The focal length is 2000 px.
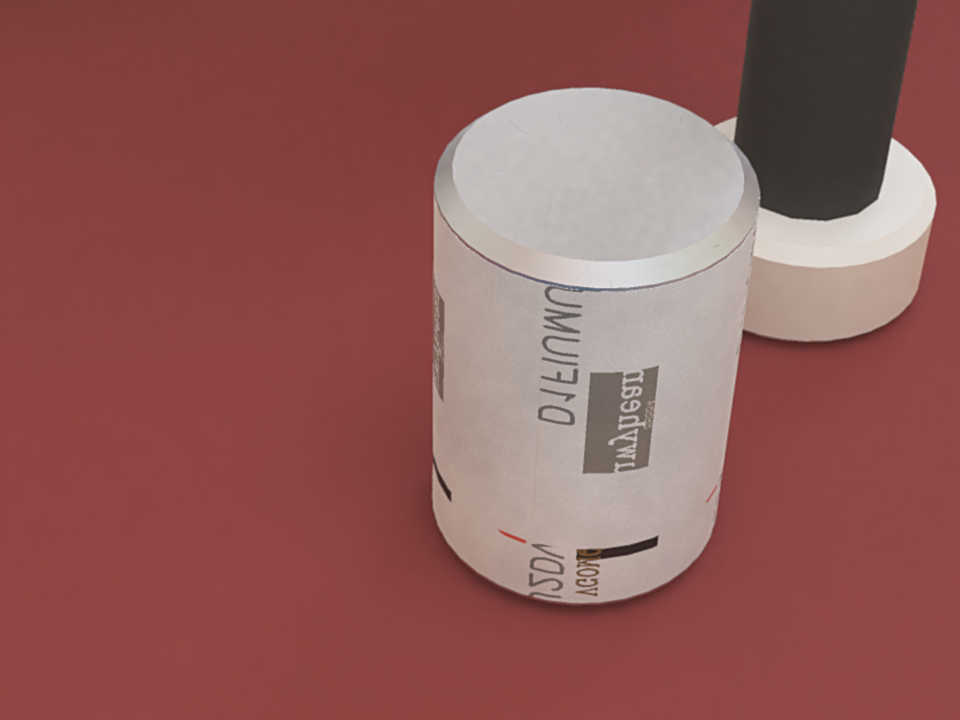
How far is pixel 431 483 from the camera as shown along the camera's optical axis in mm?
531

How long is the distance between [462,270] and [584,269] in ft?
0.102

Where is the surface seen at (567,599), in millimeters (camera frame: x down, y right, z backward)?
(59, 22, -493)

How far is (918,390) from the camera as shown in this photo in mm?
562

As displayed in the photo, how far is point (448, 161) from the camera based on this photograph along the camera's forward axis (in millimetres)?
455

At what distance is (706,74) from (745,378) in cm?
15.4

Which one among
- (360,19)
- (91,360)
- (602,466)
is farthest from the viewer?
(360,19)

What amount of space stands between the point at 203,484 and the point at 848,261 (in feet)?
0.614

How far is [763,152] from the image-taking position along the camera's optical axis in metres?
0.555

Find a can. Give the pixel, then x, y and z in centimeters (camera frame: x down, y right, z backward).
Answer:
[586, 340], at (-0.4, 2.3, -43.7)

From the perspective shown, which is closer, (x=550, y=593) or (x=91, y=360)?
(x=550, y=593)

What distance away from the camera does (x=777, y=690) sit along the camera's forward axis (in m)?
0.481

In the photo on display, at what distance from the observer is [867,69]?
0.530 meters

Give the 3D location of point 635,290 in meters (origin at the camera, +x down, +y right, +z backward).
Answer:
(-0.015, 0.033, -0.428)

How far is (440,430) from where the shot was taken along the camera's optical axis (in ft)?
1.604

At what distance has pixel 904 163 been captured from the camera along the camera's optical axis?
584mm

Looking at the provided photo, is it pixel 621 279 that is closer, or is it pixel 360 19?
pixel 621 279

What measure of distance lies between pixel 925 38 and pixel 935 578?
0.843 ft
